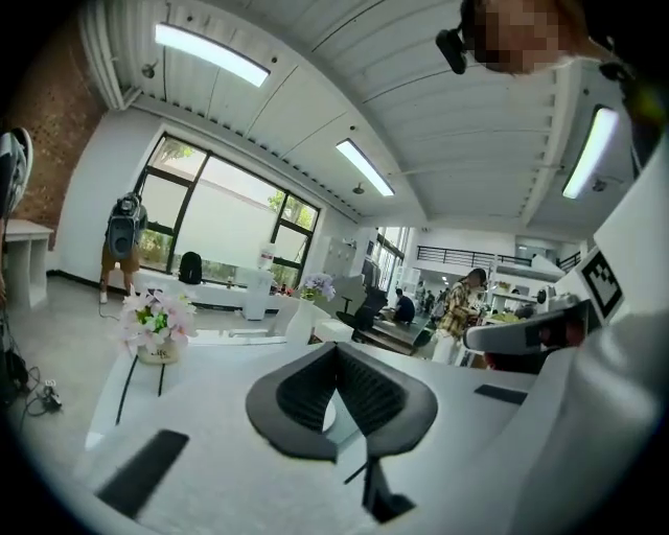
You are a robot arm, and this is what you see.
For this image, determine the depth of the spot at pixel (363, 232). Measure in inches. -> 186.9
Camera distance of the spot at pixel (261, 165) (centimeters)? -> 246.0
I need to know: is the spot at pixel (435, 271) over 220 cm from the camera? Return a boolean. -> True
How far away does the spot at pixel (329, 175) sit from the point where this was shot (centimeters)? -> 282.4
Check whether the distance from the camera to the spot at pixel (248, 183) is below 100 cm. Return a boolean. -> False
